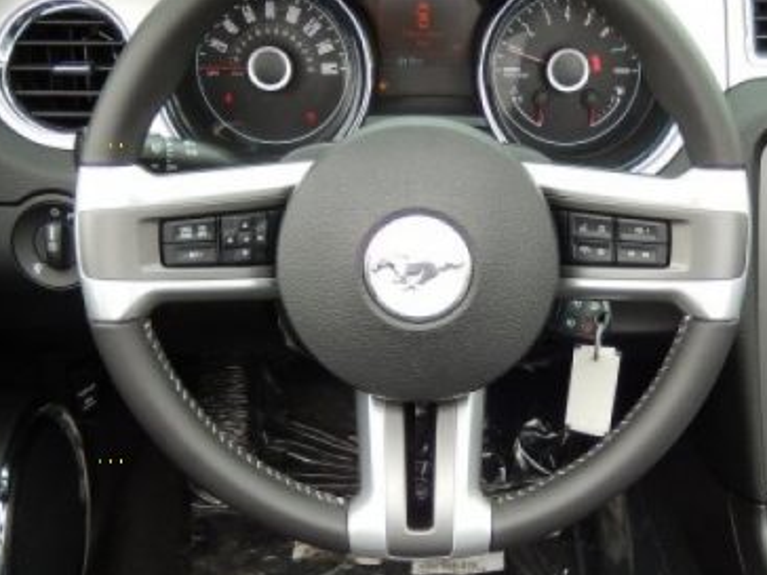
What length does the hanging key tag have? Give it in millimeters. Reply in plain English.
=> Physically, the hanging key tag is about 77 millimetres in length.
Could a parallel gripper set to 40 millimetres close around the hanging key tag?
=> Yes
